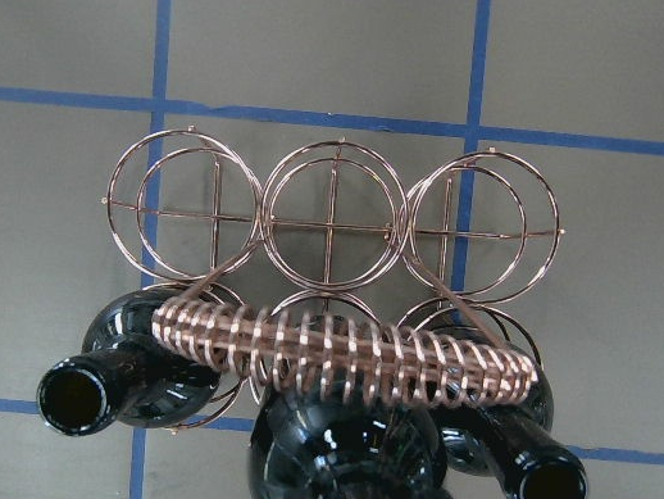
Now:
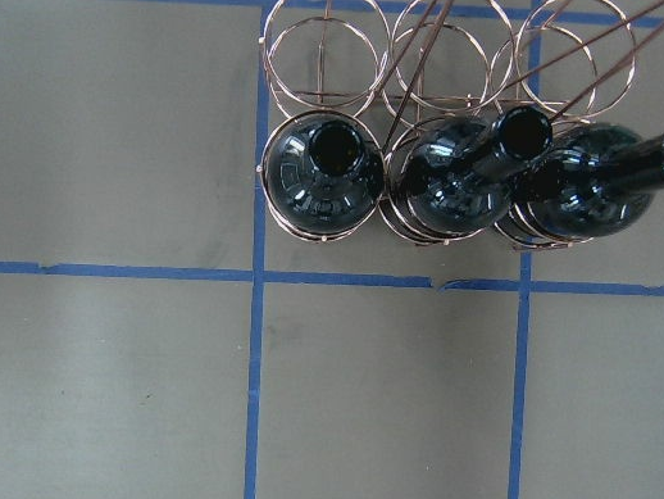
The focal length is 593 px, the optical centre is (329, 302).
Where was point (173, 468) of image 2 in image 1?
out of view
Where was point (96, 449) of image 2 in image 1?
out of view
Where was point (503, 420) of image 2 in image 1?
out of view
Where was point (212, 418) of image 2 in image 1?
out of view
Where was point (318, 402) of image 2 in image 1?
out of view
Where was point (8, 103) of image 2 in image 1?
out of view
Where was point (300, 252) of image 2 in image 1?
hidden
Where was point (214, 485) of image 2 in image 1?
out of view
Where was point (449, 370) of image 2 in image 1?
out of view
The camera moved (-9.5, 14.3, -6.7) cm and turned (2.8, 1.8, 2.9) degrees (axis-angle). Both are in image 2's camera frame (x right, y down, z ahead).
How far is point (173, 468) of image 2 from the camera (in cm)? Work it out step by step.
Same point in image 1: out of view, so can't triangulate
Estimated depth ~ 52.7 cm
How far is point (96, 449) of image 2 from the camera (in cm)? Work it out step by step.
Same point in image 1: out of view, so can't triangulate
Estimated depth ~ 52.4 cm
